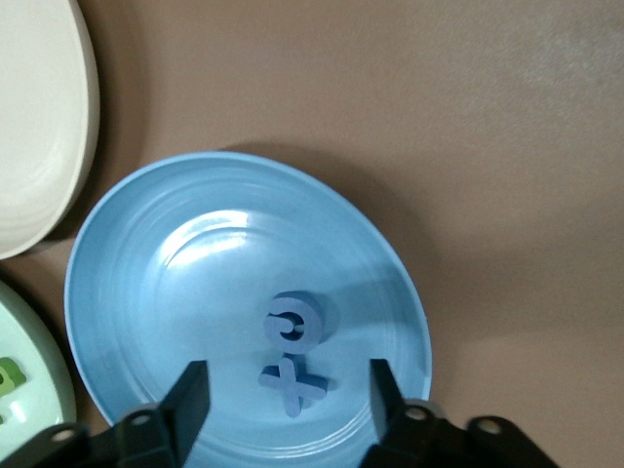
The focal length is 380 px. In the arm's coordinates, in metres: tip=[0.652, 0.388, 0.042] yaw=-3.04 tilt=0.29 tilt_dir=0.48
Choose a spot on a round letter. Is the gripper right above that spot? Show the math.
Round letter: at (292, 320)
Spot straight below the gripper: (308, 340)
Gap right in the image: about -0.008 m
Gap up in the image: about 0.010 m
Image right, in the arm's axes = (cos(yaw), sin(yaw)) = (cos(-3.04), sin(-3.04)) = (-0.995, -0.101)
Image up, in the arm's axes = (-sin(yaw), cos(yaw)) = (0.101, -0.995)
Move = gap right * image right + gap up * image up = -0.008 * (-0.995, -0.101) + 0.010 * (0.101, -0.995) = (0.009, -0.009) m
New position = tip + move = (0.652, 0.388) + (0.009, -0.009) = (0.661, 0.379) m
Distance to move = sqrt(0.009^2 + (-0.009)^2) = 0.013 m
Lined up (within 0.02 m)? 0.013 < 0.02, so yes
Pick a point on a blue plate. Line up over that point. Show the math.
Blue plate: at (175, 293)
Spot straight below the gripper: (308, 340)
Gap right in the image: about -0.081 m
Gap up in the image: about 0.014 m
Image right, in the arm's axes = (cos(yaw), sin(yaw)) = (cos(-3.04), sin(-3.04)) = (-0.995, -0.101)
Image up, in the arm's axes = (-sin(yaw), cos(yaw)) = (0.101, -0.995)
Move = gap right * image right + gap up * image up = -0.081 * (-0.995, -0.101) + 0.014 * (0.101, -0.995) = (0.082, -0.006) m
New position = tip + move = (0.652, 0.388) + (0.082, -0.006) = (0.734, 0.382) m
Distance to move = sqrt(0.082^2 + (-0.006)^2) = 0.082 m
Lined up to begin with (within 0.02 m)? 0.082 >= 0.02, so no
